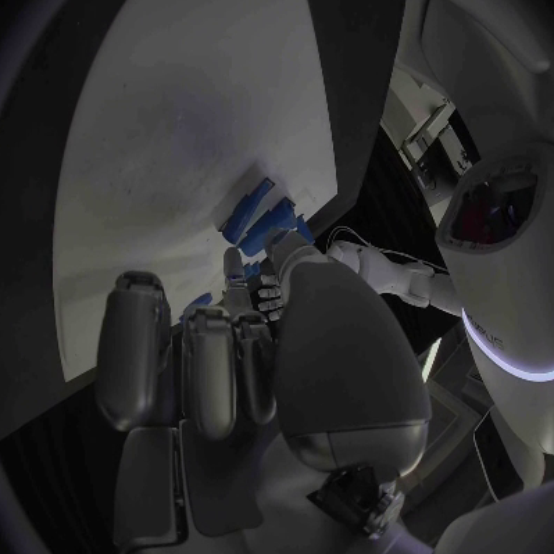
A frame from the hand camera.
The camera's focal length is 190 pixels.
What's the camera depth reading for pixel (386,168)? Give it in centimetres. Tell me briefly.
Estimated at 112.0 cm.
Which of these two is further from the camera: pixel (178,258), pixel (332,163)? Answer in a sentence.
Pixel (332,163) lies farther out.
Depth-wise, pixel (178,207) or pixel (426,220): which comes first? Answer in a sentence.
The closer one is pixel (178,207).
Which of pixel (181,189) and pixel (424,177) is at the front, depth-wise? Answer in a sentence.
I'd say pixel (181,189).
